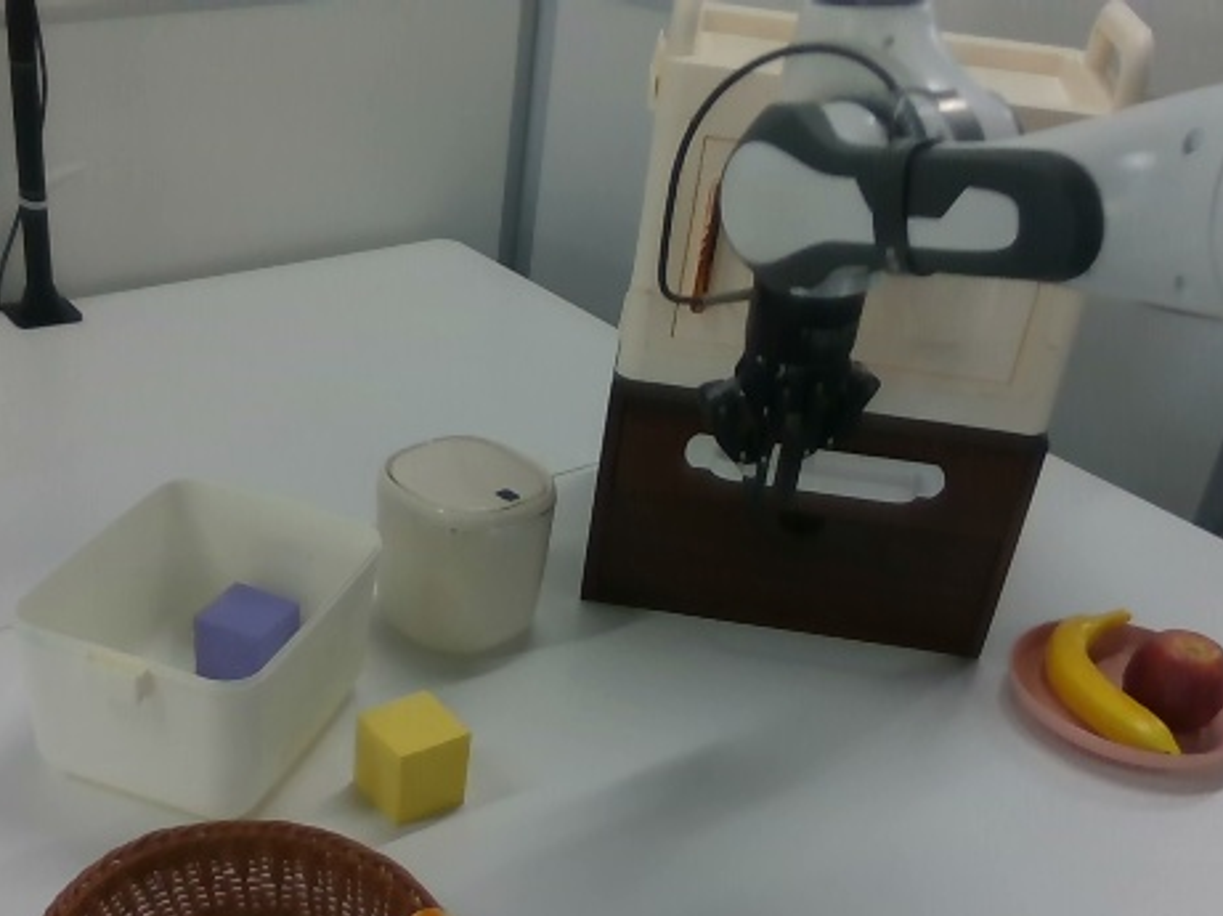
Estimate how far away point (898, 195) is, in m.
0.81
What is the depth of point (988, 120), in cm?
90.5
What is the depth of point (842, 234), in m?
0.85
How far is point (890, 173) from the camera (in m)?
0.81
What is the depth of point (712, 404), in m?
1.10
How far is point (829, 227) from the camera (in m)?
0.86
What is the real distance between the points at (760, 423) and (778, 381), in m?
0.04
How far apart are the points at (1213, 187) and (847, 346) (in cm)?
38.4
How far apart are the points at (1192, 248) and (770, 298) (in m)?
0.37
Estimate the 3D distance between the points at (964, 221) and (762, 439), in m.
0.36
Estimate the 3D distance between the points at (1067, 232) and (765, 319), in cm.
33.8
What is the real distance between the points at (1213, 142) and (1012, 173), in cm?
8.8
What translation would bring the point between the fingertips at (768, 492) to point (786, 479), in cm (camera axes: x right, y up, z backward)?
1.3, 0.9, 0.3
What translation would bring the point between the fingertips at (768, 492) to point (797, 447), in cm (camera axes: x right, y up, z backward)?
1.7, 3.0, 2.4
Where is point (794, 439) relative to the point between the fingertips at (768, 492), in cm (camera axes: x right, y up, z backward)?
1.5, 3.6, 2.2
